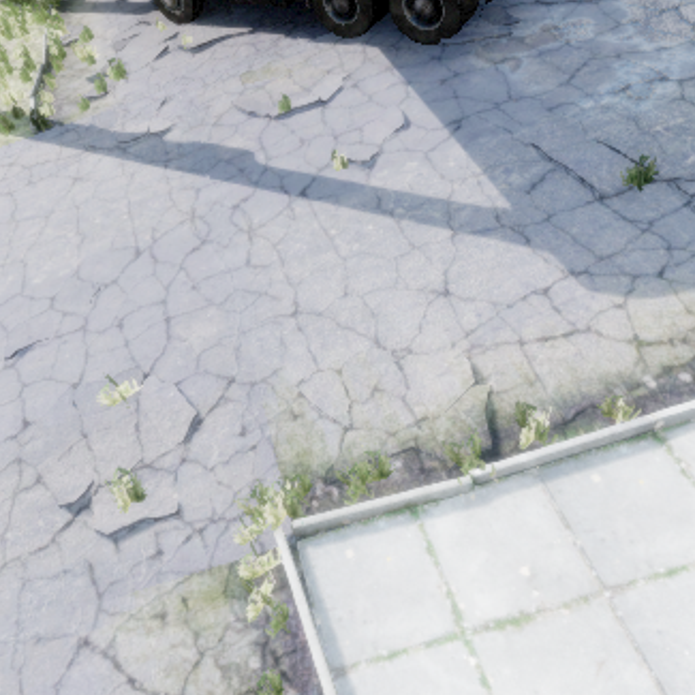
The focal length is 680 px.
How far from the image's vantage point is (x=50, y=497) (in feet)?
21.5

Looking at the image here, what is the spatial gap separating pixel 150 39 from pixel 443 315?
396 inches

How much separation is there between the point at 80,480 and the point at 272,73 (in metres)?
7.74

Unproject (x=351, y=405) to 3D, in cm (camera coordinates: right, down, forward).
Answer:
(0, 50, 669)

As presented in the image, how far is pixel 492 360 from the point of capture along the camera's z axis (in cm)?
676

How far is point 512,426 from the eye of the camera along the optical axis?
630cm

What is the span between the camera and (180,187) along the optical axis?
9.55m

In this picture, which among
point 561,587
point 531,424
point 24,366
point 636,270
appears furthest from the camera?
point 24,366

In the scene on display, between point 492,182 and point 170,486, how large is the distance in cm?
510

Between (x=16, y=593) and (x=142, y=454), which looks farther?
(x=142, y=454)

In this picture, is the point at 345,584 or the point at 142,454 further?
the point at 142,454

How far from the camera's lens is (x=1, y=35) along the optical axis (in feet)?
51.0

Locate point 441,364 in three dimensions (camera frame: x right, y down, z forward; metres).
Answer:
(0.83, 0.11, 6.76)

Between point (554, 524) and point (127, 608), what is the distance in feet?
11.3

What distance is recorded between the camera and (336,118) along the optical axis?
996 centimetres

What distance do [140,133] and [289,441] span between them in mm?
6695

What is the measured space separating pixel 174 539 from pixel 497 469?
2.77 metres

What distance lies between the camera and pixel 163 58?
1262 centimetres

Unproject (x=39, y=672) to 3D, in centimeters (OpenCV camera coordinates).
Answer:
(-246, 254, 554)

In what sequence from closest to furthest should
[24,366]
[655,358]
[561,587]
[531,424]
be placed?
[561,587] → [531,424] → [655,358] → [24,366]

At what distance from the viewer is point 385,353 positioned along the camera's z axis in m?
6.90

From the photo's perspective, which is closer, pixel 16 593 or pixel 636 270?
pixel 16 593

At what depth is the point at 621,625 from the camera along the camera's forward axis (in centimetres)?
526
